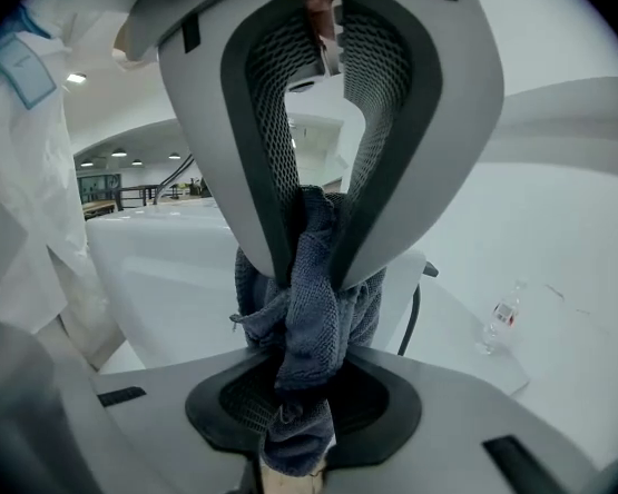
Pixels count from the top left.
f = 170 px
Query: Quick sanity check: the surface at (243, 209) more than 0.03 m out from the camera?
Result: Yes.
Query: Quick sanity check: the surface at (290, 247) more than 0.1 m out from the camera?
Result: No.
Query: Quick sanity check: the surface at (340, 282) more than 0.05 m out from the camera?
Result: Yes.
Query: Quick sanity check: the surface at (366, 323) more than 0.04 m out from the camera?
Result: Yes.
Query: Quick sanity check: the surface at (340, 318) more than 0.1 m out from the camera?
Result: No.
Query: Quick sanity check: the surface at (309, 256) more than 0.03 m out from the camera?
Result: Yes.
